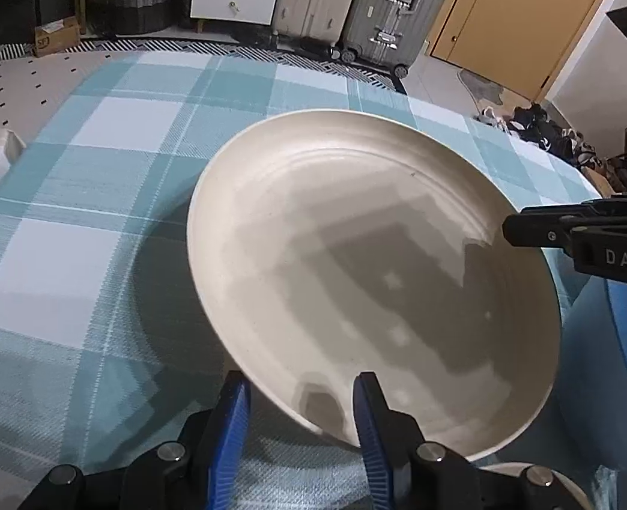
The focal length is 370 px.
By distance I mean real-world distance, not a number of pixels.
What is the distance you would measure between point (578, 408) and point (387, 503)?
245 mm

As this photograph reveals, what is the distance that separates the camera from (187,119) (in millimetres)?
341

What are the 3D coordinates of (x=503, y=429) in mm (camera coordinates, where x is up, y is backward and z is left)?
(-72, -129, -82)

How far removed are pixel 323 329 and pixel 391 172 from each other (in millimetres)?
121

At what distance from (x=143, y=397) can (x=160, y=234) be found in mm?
119

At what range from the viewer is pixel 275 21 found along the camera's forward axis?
1650 mm

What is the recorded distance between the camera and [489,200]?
0.239m

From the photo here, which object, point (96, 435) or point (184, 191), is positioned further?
point (184, 191)

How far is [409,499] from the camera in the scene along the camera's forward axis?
6.2 cm

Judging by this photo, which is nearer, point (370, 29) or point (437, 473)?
point (437, 473)

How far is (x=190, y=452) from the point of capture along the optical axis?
2.77 inches

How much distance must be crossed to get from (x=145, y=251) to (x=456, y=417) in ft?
0.723

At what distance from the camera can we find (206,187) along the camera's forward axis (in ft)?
0.575

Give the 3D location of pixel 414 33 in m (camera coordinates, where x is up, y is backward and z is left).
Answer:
(1.200, -1.681, -0.548)

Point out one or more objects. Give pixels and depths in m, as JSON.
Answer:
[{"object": "cardboard box", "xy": [56, 38], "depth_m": 1.350}]

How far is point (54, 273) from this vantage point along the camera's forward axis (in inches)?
8.35

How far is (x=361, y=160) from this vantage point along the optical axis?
9.37 inches

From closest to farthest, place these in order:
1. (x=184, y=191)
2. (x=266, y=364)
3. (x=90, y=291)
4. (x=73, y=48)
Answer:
(x=266, y=364), (x=90, y=291), (x=184, y=191), (x=73, y=48)
